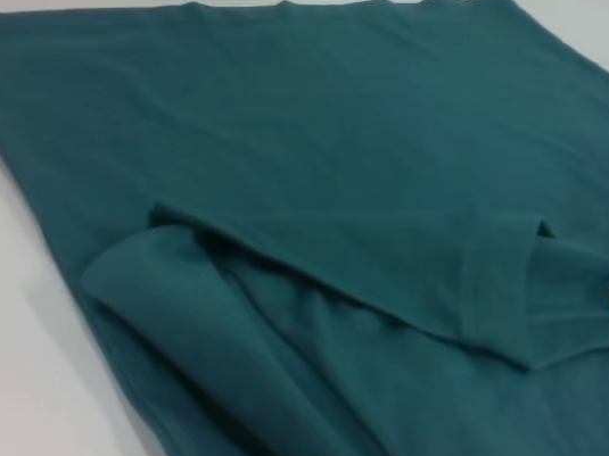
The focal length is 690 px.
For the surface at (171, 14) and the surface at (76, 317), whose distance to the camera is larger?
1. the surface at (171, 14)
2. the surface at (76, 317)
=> 1
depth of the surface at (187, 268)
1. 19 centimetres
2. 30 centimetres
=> 2
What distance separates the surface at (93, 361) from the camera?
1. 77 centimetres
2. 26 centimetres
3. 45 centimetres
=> 2
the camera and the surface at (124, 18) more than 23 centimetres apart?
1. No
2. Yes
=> 2
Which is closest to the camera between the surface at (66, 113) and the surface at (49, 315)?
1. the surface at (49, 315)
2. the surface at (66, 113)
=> 1
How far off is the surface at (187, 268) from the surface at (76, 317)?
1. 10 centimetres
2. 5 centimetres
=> 2
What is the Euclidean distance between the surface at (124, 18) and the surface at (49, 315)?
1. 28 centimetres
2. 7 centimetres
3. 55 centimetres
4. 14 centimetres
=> 1
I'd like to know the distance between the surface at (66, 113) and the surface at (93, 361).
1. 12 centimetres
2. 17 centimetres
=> 2
